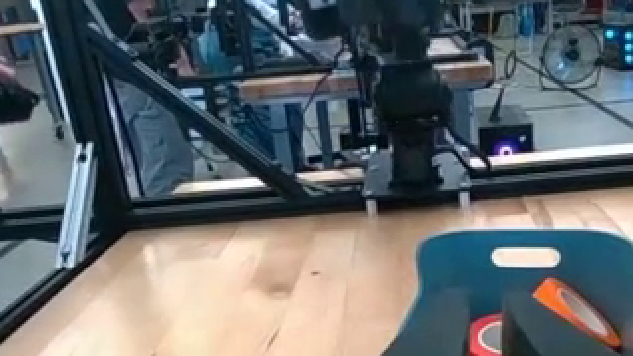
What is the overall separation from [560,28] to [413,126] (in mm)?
4827

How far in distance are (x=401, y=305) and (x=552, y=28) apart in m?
5.021

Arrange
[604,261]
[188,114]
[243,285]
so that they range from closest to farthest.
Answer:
1. [604,261]
2. [243,285]
3. [188,114]

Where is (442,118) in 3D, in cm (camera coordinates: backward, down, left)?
(-73.1, -6.8, -14.6)

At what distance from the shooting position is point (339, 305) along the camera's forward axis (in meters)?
0.541

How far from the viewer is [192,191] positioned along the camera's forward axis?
891 mm

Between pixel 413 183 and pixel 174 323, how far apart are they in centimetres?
32.6

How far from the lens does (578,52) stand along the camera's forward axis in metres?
5.073

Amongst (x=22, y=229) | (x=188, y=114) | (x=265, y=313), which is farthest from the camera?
(x=22, y=229)

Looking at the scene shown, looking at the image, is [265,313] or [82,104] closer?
[265,313]

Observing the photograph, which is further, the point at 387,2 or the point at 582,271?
the point at 387,2

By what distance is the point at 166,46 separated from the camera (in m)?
2.165

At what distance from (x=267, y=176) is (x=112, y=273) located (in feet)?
0.654

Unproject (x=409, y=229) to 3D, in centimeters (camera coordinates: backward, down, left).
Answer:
(-68.2, 5.5, -10.0)

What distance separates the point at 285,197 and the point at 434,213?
181mm

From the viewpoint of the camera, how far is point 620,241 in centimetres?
39.1

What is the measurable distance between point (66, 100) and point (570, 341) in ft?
2.499

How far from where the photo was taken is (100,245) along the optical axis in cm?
77.1

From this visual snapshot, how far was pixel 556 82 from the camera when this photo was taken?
504.1cm

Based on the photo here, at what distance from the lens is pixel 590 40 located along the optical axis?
5.098 meters

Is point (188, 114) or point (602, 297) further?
point (188, 114)

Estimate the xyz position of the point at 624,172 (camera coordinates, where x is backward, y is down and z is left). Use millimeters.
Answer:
(-722, -8, -365)

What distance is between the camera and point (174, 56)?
2.211 metres
